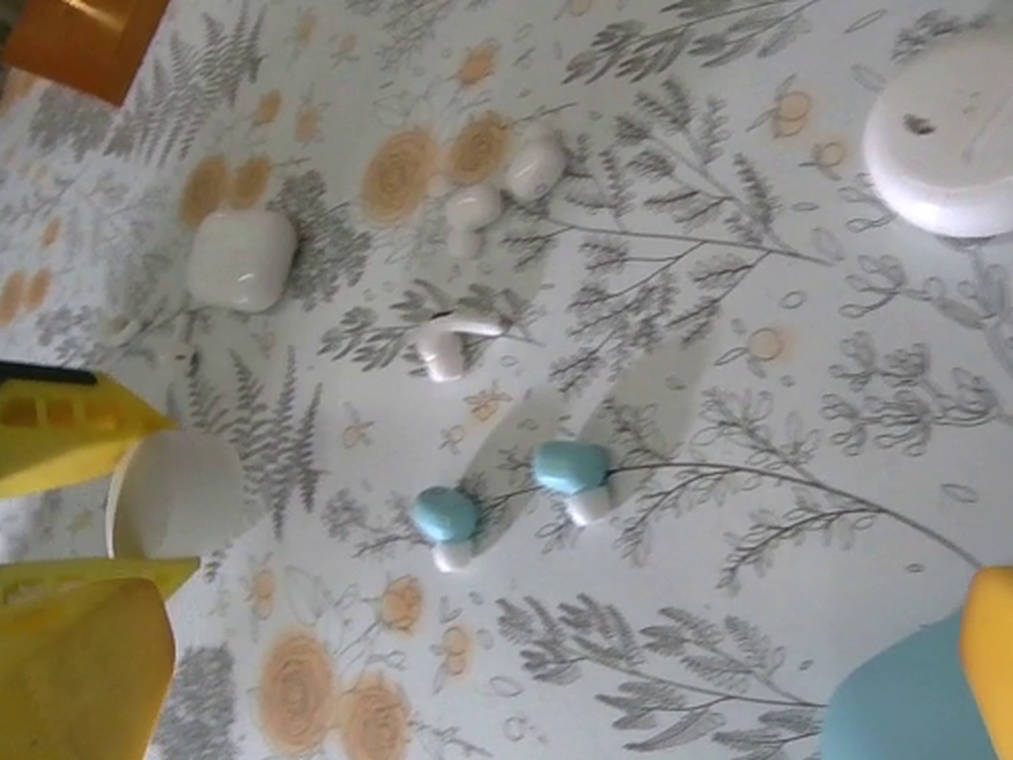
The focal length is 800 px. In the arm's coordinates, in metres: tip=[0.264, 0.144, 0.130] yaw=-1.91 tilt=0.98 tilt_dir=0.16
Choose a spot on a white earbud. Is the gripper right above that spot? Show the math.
White earbud: pixel (440, 346)
Spot straight below the gripper: (857, 617)
Gap right in the image ≈ -0.120 m
Gap up in the image ≈ 0.087 m
Image right, in the arm's axes = (cos(yaw), sin(yaw)) = (cos(-1.91), sin(-1.91)) = (-0.333, -0.943)
Image up, in the arm's axes = (-sin(yaw), cos(yaw)) = (0.943, -0.333)
Move = gap right × image right + gap up × image up = -0.120 × (-0.333, -0.943) + 0.087 × (0.943, -0.333) = (0.122, 0.084) m
Target = tip + move = (0.264, 0.144) + (0.122, 0.084) = (0.386, 0.228) m
Length of the move = √(0.122² + 0.084²) = 0.148 m
Lined up (within 0.02 m)? 0.148 ≥ 0.02, so no
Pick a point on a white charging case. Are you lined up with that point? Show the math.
White charging case: pixel (985, 131)
Spot straight below the gripper: (857, 617)
Gap right in the image ≈ 0.050 m
Gap up in the image ≈ 0.098 m
Image right, in the arm's axes = (cos(yaw), sin(yaw)) = (cos(-1.91), sin(-1.91)) = (-0.333, -0.943)
Image up, in the arm's axes = (-sin(yaw), cos(yaw)) = (0.943, -0.333)
Move = gap right × image right + gap up × image up = 0.050 × (-0.333, -0.943) + 0.098 × (0.943, -0.333) = (0.076, -0.080) m
Target = tip + move = (0.264, 0.144) + (0.076, -0.080) = (0.340, 0.064) m
Length of the move = √(0.076² + (-0.080)²) = 0.110 m
Lined up (within 0.02 m)? 0.110 ≥ 0.02, so no
